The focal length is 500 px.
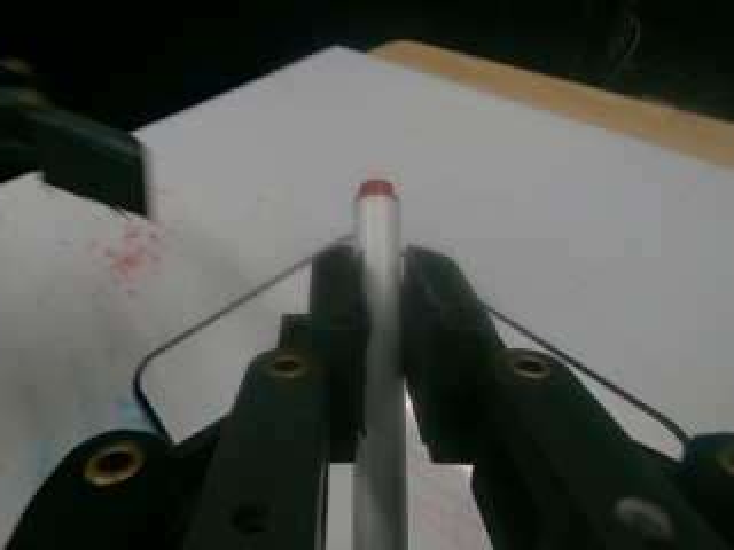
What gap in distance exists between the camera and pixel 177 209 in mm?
351

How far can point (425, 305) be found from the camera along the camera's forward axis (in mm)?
86

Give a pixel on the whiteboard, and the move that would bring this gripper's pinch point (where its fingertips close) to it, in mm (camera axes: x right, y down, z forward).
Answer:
[232, 349], offset (-70, 29, 136)

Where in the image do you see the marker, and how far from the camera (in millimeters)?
[377, 230], 106 millimeters

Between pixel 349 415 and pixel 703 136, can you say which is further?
pixel 703 136

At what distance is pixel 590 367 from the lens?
0.229m

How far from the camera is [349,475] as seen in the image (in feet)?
0.642

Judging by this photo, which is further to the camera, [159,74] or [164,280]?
[159,74]

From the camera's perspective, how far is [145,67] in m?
0.716

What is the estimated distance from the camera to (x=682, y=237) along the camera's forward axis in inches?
11.31

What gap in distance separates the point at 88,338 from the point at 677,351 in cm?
29.7

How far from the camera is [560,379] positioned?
0.071 meters

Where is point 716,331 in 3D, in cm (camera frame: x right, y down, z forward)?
(16.2, 2.6, 23.9)

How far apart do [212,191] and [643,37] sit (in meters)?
1.765

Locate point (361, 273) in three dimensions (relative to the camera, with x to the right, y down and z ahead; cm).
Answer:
(-0.1, 0.0, 10.0)

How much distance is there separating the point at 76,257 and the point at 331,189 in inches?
7.01

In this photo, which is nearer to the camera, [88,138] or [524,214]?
[88,138]

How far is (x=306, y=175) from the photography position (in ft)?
1.210

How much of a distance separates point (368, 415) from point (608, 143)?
343mm
